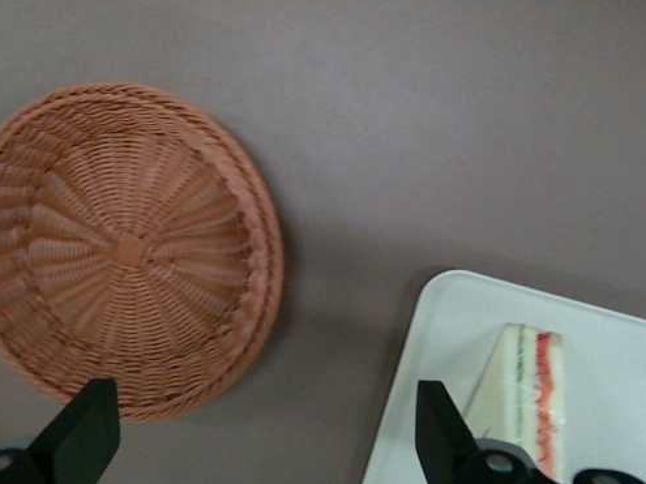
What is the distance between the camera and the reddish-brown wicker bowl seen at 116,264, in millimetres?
464 millimetres
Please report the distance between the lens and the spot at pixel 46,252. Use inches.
18.6 inches
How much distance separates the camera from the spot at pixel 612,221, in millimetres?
438 millimetres
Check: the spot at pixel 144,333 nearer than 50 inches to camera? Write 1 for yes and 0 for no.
1
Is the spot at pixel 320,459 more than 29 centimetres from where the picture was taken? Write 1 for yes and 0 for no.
1
